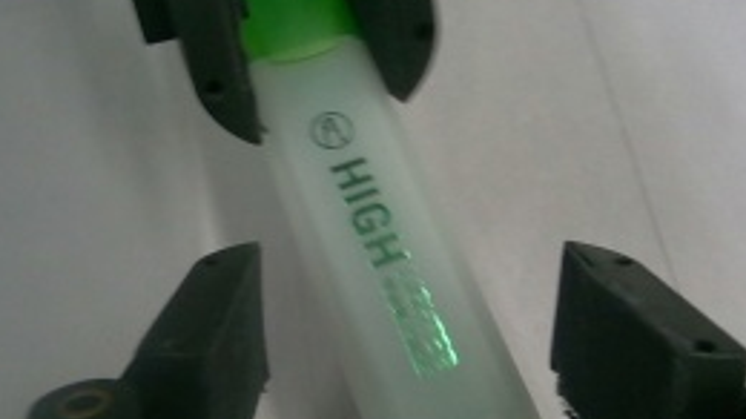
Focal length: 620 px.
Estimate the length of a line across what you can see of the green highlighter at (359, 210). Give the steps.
Physical size ≈ 2.2 cm
Edge pixels: (297, 236), (419, 187)
Size in pixels = √((419 − 297)² + (236 − 187)²) = 131 px
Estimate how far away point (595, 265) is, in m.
0.089
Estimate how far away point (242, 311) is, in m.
0.085
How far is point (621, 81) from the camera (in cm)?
16.8
